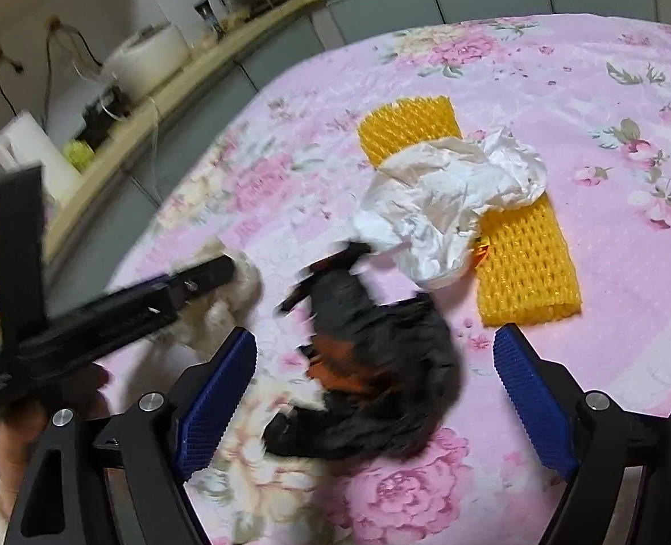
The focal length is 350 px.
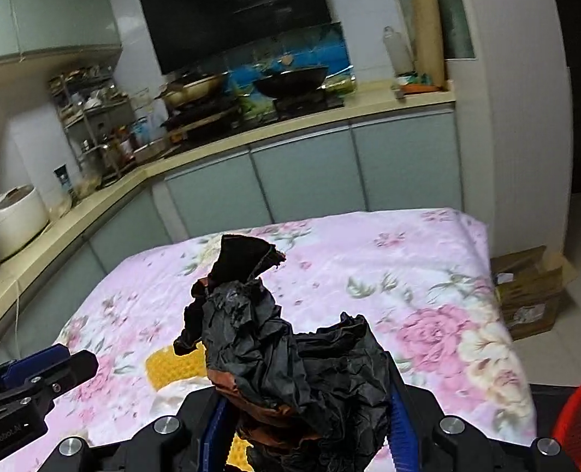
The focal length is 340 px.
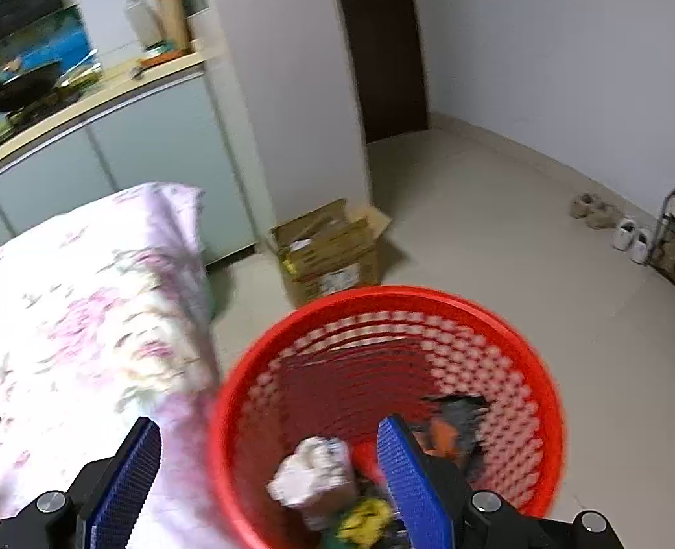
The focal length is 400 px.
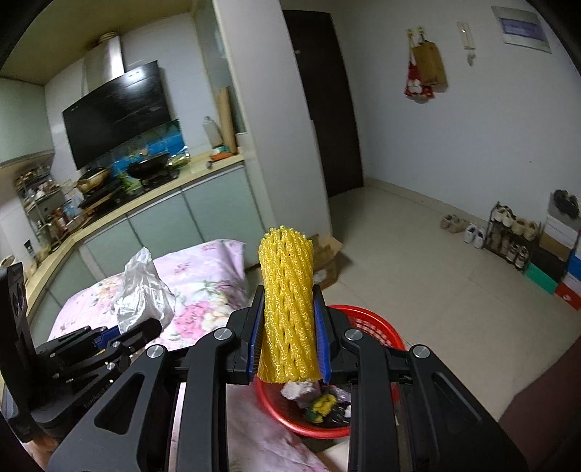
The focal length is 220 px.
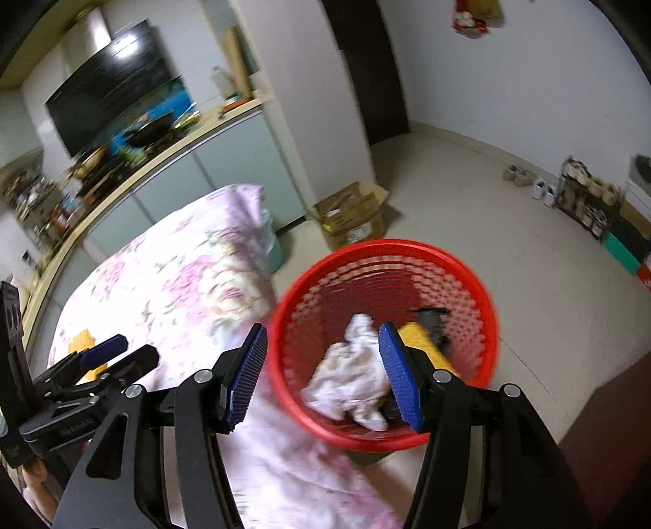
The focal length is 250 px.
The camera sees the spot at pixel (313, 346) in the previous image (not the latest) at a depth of 3.5 in.
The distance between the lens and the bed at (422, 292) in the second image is 13.1 in.
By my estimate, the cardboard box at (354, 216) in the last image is 41.2 in from the camera.
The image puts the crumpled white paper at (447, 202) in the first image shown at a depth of 6.4 in.
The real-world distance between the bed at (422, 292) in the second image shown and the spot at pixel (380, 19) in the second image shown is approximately 60.3 in.
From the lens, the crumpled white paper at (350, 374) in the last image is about 8.5 in away.
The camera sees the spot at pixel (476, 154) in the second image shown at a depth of 37.2 in.
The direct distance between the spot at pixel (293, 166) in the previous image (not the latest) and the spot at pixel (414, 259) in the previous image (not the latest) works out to 36.6 in.
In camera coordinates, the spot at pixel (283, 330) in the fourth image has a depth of 3.7 in.
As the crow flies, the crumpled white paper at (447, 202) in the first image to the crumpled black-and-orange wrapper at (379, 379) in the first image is 3.6 in.
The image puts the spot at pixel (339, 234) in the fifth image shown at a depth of 41.8 in.
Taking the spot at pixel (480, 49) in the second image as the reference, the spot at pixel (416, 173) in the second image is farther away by 17.8 in.
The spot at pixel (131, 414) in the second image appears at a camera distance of 11.5 in.
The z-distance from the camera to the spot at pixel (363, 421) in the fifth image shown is 8.0 in.
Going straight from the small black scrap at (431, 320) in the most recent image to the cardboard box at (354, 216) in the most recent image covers 33.5 in.
